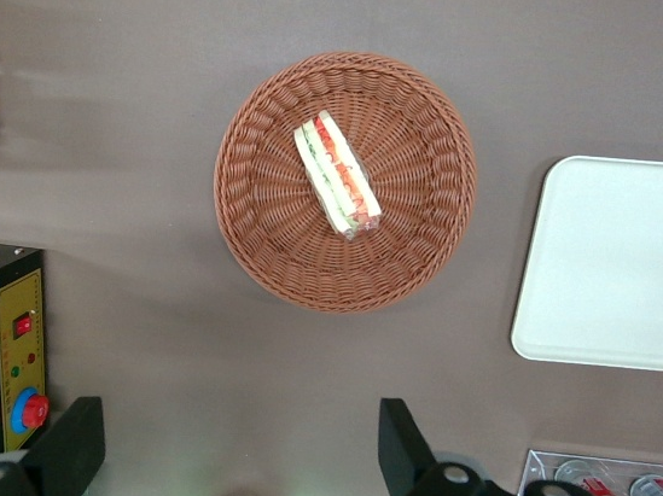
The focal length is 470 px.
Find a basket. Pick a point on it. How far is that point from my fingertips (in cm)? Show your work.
Where the fingertips would meet: at (245, 404), depth ≈ 16.3 cm
Basket: at (422, 243), depth ≈ 56.3 cm
Forward = object depth - fingertip depth = 56.3 - 16.3 = 40.0 cm
Right of the fingertips ≈ 18.3 cm
Down from the fingertips ≈ -6.7 cm
Total distance = sqrt(forward^2 + right^2 + down^2) = sqrt(40.0^2 + 18.3^2 + (-6.7)^2) = 44.5 cm
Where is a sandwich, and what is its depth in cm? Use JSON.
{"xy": [337, 176], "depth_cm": 47.9}
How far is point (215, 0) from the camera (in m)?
0.54
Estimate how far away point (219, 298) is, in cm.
62.8
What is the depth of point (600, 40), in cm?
52.3
